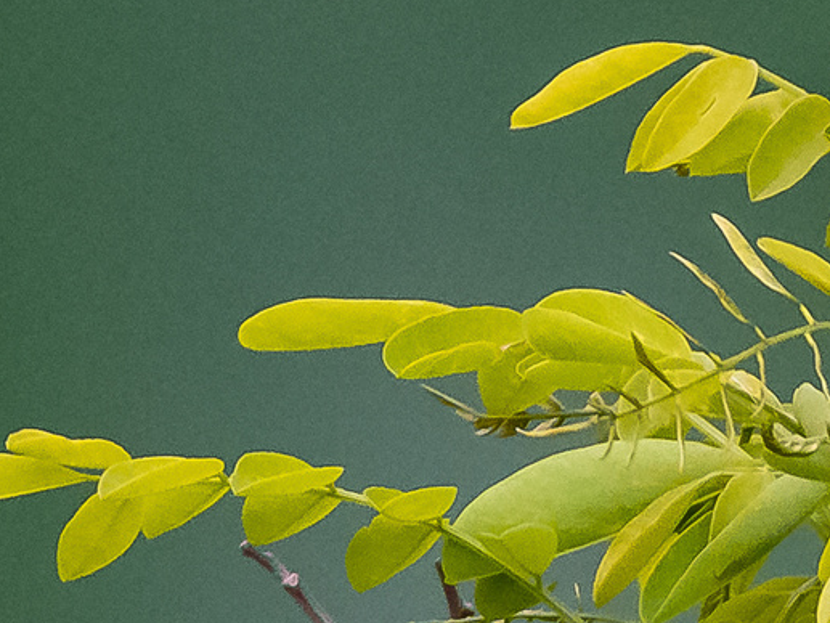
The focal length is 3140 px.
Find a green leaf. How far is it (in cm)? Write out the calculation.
Pixel: (589, 488)
Edges: (451, 527), (736, 448)
Apparent span = √((736 - 451)² + (527 - 448)²) = 296 px
Real span ≈ 4.7 cm
Depth = focal length × real span / apparent span = 3140 × 4.7 / 296 = 49.9 cm
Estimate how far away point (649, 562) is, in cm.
50.7
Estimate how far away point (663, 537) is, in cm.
50.2
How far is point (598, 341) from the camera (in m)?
0.48
